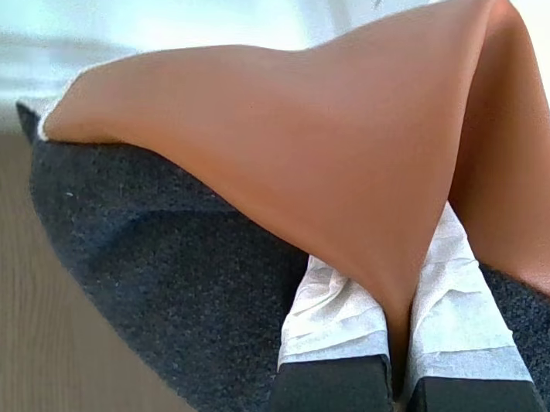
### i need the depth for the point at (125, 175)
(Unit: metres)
0.138

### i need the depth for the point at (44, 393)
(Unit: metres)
0.635

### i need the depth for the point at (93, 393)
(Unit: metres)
0.657

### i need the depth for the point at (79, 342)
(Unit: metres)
0.662

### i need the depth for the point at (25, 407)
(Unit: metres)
0.624

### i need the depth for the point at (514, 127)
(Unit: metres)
0.123

